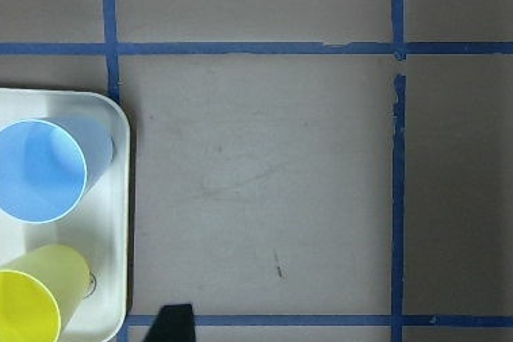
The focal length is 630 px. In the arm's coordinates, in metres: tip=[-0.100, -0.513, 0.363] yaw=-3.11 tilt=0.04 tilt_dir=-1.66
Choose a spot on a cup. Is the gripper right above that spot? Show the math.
Cup: at (41, 161)
Spot straight below the gripper: (352, 125)
Gap right in the image ≈ -0.251 m
Gap up in the image ≈ -0.019 m
Image right, in the arm's axes = (cos(yaw), sin(yaw)) = (cos(-3.11), sin(-3.11)) = (-1.000, -0.032)
Image up, in the arm's axes = (-sin(yaw), cos(yaw)) = (0.032, -1.000)
Move = gap right * image right + gap up * image up = -0.251 * (-1.000, -0.032) + (-0.019) * (0.032, -1.000) = (0.250, 0.027) m
Goal = tip + move = (-0.100, -0.513) + (0.250, 0.027) = (0.150, -0.486) m
Distance to move = sqrt(0.250^2 + 0.027^2) = 0.251 m
Lined up (within 0.02 m)? 0.251 >= 0.02, so no
